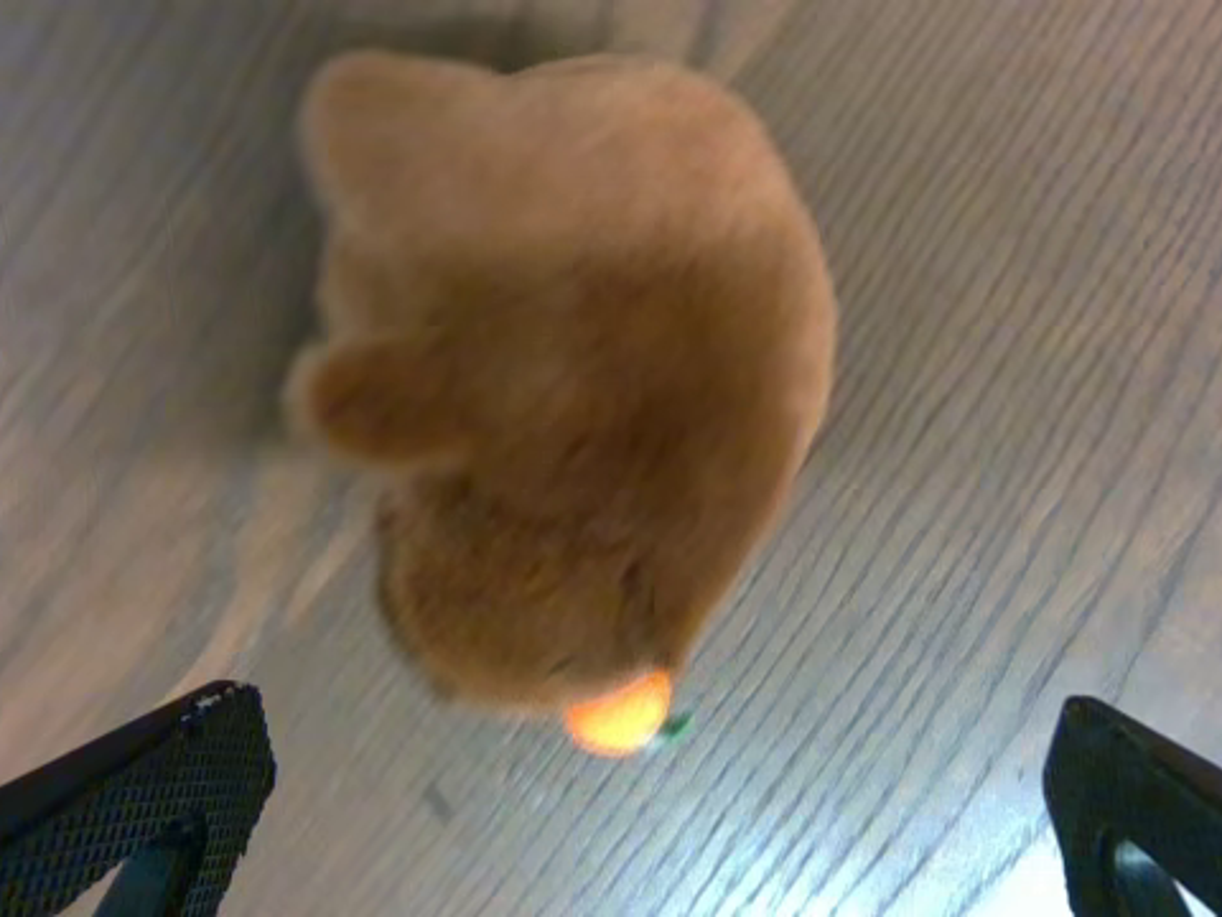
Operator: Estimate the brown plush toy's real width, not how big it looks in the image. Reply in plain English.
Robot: Approximately 9 cm.
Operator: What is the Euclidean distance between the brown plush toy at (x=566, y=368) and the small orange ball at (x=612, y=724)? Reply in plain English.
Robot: It's about 8 cm.
